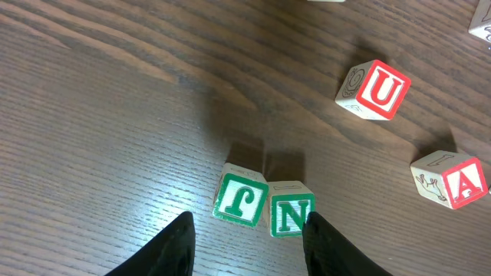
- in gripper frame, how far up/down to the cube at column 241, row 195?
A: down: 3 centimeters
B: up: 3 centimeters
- A: down: 3 centimeters
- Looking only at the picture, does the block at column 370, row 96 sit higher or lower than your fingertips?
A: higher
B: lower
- A: higher
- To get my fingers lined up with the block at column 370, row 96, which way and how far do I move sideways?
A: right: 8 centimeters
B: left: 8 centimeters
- A: right: 8 centimeters
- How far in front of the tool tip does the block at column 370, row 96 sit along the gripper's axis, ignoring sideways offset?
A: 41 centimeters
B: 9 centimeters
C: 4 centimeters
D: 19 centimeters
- B: 9 centimeters
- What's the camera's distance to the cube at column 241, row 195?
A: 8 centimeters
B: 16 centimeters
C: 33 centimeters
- B: 16 centimeters
